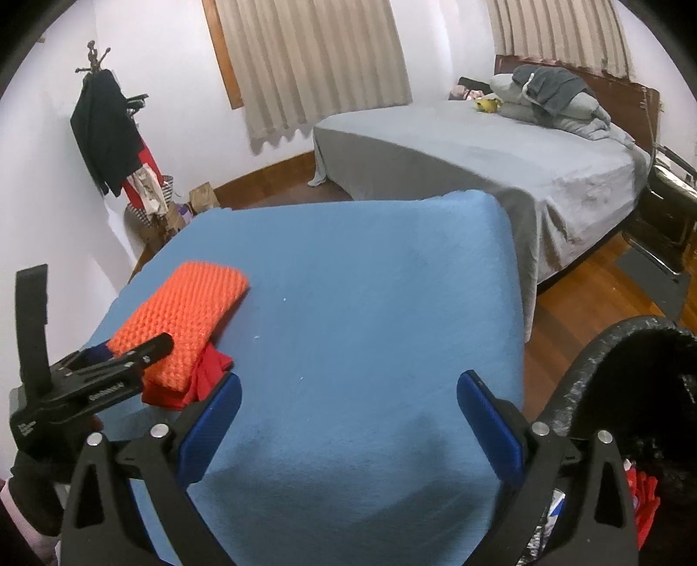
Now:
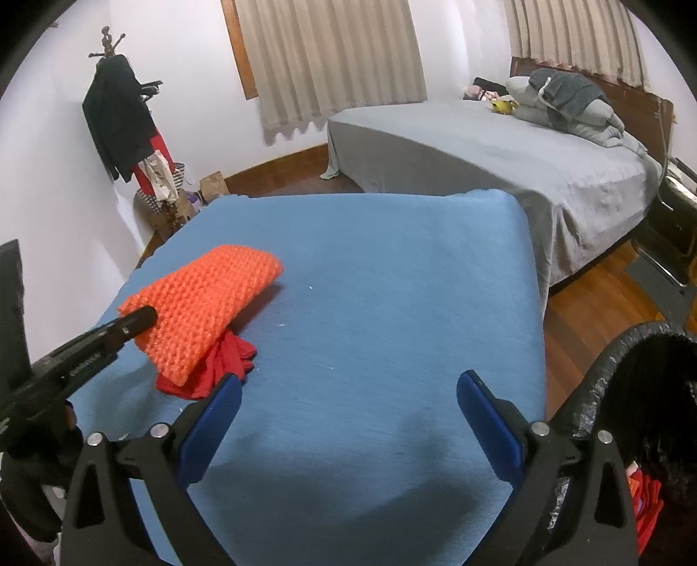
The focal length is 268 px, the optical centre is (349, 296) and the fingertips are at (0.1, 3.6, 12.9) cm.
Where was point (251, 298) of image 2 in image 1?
[224, 311]
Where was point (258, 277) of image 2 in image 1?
[229, 292]
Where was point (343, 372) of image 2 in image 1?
[326, 380]
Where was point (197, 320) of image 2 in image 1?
[177, 333]
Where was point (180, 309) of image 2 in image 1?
[160, 324]
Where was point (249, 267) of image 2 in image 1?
[219, 283]
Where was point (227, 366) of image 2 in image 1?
[209, 375]
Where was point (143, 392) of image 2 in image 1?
[133, 402]
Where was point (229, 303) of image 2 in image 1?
[204, 317]
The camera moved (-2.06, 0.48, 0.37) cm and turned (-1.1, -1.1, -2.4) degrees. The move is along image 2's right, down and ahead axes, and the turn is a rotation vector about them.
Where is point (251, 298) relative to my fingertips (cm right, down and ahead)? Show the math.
Same point in image 1: (224, 311)
Lens distortion: too large to triangulate
Depth by eye: about 22.7 cm
Right of the camera: about -8.7 cm
Down from the camera: about 0.1 cm
Offset = (right, down, depth) - fingertips = (-8.7, 0.1, 22.7) - (0.1, 3.6, 12.9) = (-8.8, -3.5, 9.8) cm
Would closing now pinch that exact spot? no
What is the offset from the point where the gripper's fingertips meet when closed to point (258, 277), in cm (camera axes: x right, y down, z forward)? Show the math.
Same point in image 1: (229, 292)
Lens distortion: too large to triangulate
Depth by eye: about 23.4 cm
Right of the camera: about -8.2 cm
Down from the camera: about -1.7 cm
Offset = (right, down, depth) - fingertips = (-8.2, -1.7, 23.4) - (0.1, 3.6, 12.9) = (-8.3, -5.3, 10.5) cm
Would closing now pinch that exact spot? no
